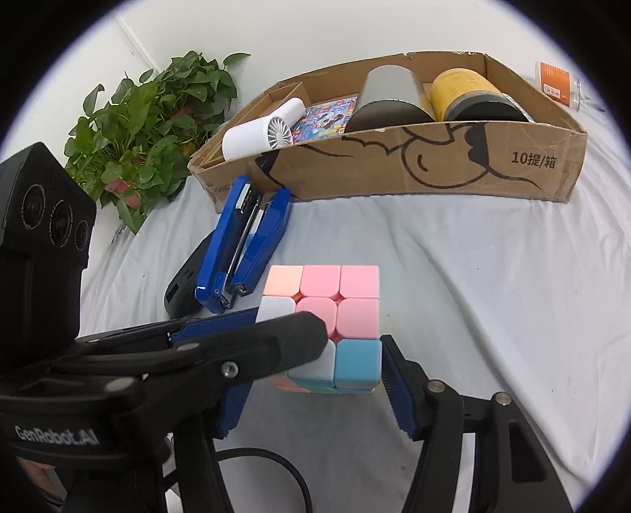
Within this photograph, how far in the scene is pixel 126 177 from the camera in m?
0.340

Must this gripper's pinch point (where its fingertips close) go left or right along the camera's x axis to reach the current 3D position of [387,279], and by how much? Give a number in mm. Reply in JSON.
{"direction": "right", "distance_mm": 46}

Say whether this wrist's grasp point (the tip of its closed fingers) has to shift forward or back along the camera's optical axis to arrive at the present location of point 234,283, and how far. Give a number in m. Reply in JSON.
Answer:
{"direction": "forward", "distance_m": 0.053}

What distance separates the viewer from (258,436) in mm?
133

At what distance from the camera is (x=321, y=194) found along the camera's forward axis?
219mm

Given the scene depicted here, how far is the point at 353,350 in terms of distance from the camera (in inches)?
3.75

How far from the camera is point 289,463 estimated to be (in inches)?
4.56

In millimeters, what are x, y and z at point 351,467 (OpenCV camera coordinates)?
(19, 112, 103)

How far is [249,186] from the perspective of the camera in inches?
8.14

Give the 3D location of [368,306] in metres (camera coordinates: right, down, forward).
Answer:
(0.022, 0.015, 0.103)

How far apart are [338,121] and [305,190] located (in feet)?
0.336

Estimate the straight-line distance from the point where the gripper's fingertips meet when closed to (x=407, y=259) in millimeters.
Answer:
82

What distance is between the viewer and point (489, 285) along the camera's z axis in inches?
5.01

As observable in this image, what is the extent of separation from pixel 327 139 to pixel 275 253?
0.352 feet

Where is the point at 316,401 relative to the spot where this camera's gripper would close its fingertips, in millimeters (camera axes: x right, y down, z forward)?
(-1, 43, 4)

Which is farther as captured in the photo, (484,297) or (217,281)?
(217,281)

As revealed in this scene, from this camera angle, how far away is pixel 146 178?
1.129ft

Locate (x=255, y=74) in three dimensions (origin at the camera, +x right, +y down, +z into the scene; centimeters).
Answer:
(-16.7, -53.1, 47.7)

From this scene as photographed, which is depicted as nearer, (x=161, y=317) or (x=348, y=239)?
(x=348, y=239)

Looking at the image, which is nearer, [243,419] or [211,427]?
[211,427]

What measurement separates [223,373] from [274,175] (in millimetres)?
190

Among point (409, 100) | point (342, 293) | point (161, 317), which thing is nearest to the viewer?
point (342, 293)

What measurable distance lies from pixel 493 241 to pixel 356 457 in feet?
0.549

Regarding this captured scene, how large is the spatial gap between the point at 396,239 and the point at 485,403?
0.426 ft

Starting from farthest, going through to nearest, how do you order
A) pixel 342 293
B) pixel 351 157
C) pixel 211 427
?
1. pixel 351 157
2. pixel 342 293
3. pixel 211 427

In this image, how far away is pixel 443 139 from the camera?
13.4cm

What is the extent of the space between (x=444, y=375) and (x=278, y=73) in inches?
27.51
